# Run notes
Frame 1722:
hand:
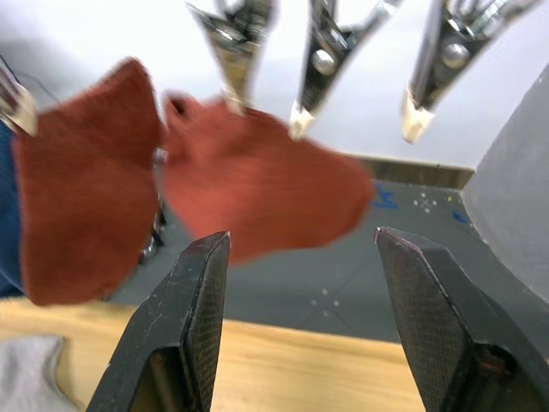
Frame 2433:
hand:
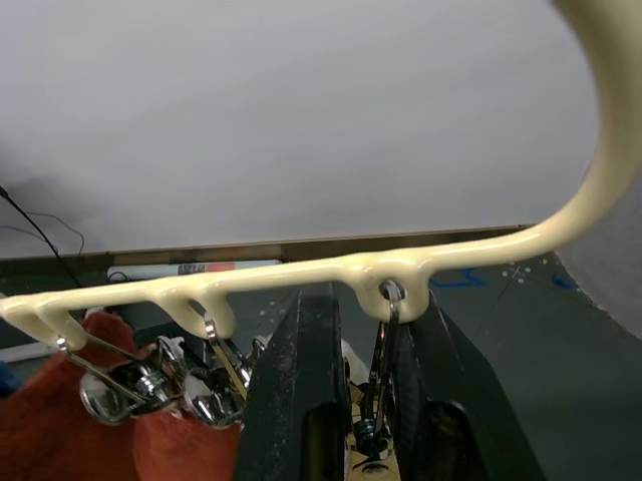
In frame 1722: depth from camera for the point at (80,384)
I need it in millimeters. 299mm
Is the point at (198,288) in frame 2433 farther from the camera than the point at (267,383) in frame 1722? nope
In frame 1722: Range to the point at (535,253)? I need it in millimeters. 917mm
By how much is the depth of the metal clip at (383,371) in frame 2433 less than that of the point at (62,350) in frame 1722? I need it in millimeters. 234mm
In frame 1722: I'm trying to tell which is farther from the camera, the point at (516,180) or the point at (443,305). the point at (516,180)
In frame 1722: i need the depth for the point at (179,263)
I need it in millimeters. 75mm
